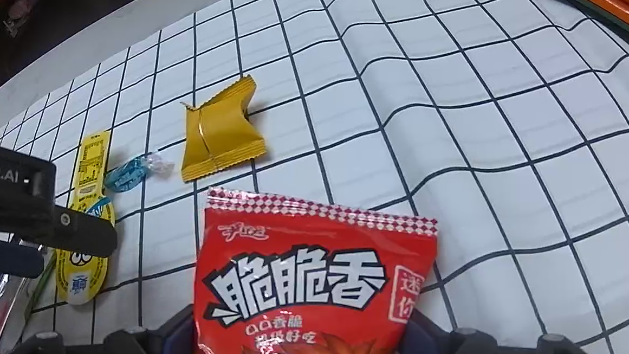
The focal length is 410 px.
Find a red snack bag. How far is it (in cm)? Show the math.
Location: (305, 294)
Endpoints: (194, 297), (402, 330)
Span in pixels = √((402 − 194)² + (330 − 297)²) = 211 px
Physical span ≈ 7.0 cm
Distance = focal length × physical span / span in pixels = 410 × 7.0 / 211 = 13.6 cm
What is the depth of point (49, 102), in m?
0.36
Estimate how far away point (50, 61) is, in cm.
42.3
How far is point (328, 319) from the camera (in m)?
0.12
